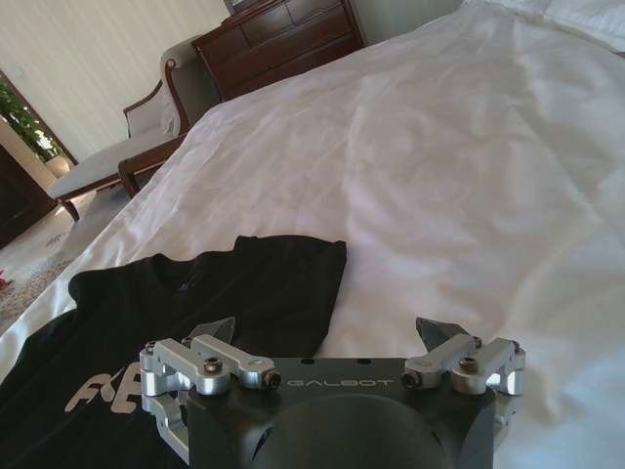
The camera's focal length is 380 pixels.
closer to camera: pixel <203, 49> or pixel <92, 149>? Pixel <203, 49>.
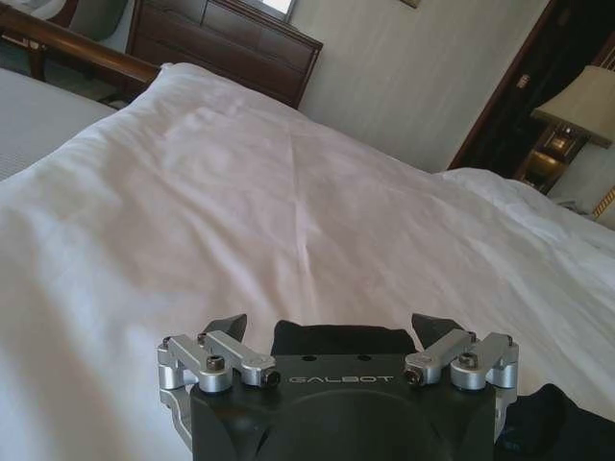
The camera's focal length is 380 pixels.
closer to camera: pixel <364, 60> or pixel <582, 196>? Pixel <582, 196>.
